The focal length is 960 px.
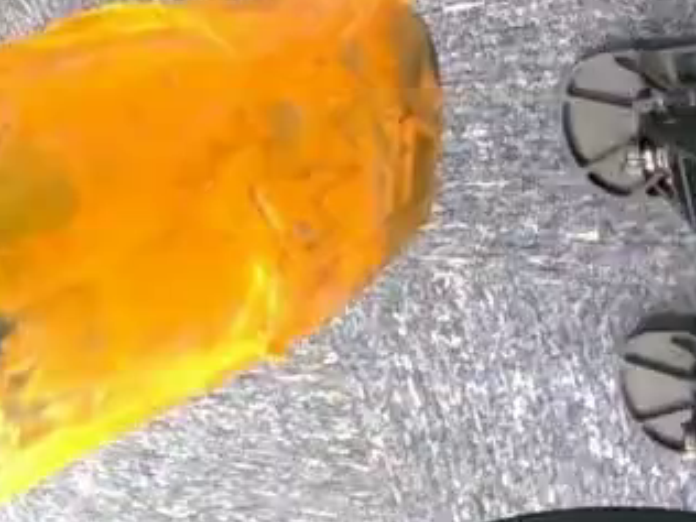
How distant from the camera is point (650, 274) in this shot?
63.5 centimetres

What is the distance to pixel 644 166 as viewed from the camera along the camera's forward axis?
0.535 metres

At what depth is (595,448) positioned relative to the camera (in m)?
0.712

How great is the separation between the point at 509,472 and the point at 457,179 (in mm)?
231

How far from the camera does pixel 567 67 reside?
1.940ft

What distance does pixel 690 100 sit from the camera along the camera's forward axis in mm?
547

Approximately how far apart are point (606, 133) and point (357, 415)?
311 mm

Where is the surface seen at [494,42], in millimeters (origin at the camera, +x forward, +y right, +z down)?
(601, 86, -133)

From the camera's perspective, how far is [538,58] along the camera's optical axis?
0.595m

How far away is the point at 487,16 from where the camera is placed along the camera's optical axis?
23.37 inches

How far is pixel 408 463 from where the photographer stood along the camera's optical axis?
2.582 ft

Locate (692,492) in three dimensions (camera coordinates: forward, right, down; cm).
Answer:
(69.8, 21.5, 14.7)

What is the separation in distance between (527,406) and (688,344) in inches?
4.90

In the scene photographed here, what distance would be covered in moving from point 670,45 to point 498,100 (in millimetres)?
101

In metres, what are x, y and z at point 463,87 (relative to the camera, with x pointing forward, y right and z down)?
(0.621, 0.069, -0.110)

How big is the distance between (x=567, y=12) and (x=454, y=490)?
1.241 ft

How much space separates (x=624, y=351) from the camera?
2.164 ft
